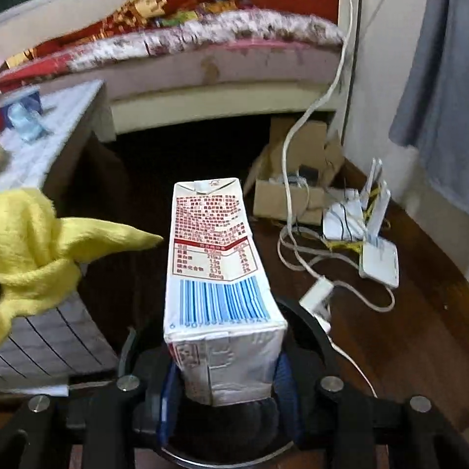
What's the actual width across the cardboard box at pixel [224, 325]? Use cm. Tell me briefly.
Side to side, the width of the cardboard box at pixel [224, 325] is about 3.4 centimetres.
